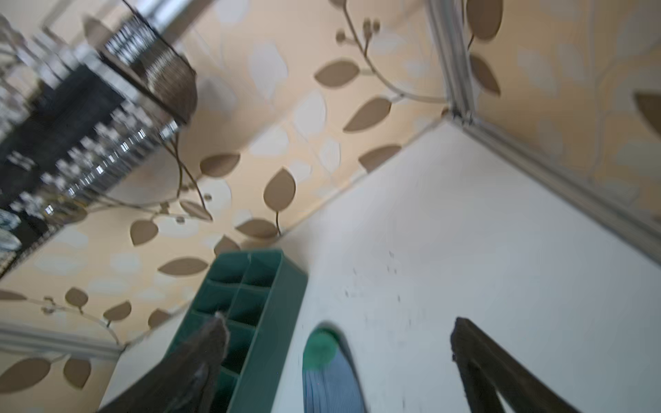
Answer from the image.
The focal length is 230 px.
To line up with the green divided organizer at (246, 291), the gripper must shift left.
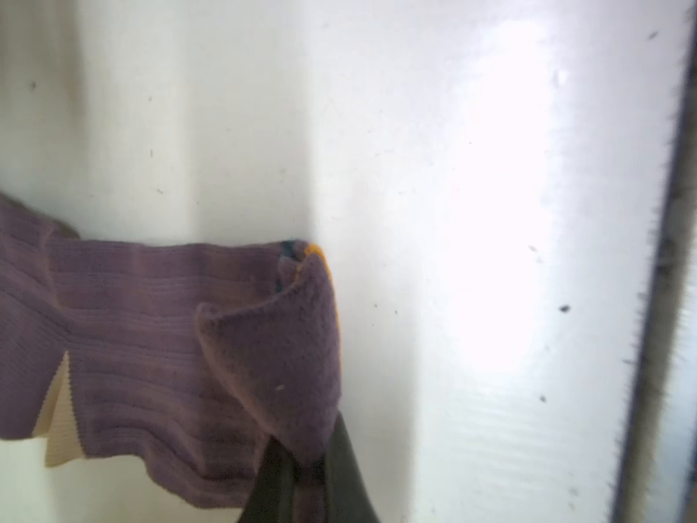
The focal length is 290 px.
To line up with the sock, the gripper must shift left.
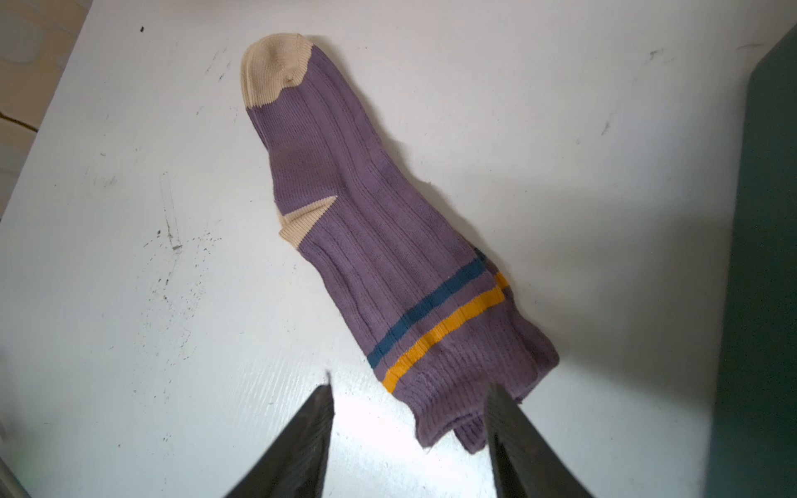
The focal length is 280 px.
To line up with the sock at (444, 338), the gripper must shift right.
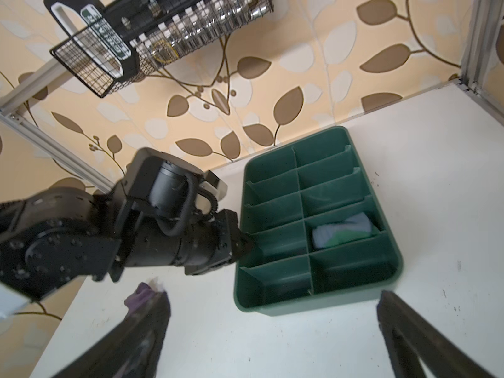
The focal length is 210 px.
To line up with the green divided organizer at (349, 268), the gripper must shift right.
